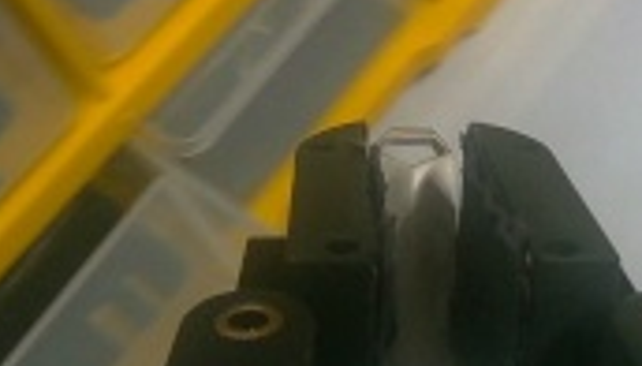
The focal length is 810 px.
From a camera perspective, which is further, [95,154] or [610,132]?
[610,132]

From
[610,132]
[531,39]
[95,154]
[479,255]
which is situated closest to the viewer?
[479,255]

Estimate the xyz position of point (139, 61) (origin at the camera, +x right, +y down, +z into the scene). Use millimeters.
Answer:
(-41, -28, 186)

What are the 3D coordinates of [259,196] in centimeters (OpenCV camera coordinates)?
(-2.0, 0.4, 26.7)

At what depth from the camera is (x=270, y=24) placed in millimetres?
210

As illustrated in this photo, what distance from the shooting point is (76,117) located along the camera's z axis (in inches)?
7.11

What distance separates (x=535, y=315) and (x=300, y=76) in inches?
7.20

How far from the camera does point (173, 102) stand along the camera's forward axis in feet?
0.642

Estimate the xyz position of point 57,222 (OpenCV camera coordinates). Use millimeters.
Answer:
(-62, 9, 192)

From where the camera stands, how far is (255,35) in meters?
0.208

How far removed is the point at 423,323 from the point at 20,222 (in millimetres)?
113

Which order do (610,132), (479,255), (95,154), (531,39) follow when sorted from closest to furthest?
(479,255)
(95,154)
(610,132)
(531,39)

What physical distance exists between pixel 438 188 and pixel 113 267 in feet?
0.404

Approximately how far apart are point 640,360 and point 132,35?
0.143 metres

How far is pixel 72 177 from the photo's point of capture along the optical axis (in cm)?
18.2

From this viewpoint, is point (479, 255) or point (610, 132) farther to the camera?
point (610, 132)

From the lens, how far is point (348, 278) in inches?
3.06

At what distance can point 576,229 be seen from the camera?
0.263 feet

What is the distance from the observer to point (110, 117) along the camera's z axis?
0.183 m

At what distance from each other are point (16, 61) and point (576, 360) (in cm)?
13.3

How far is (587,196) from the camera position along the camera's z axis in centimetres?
28.0
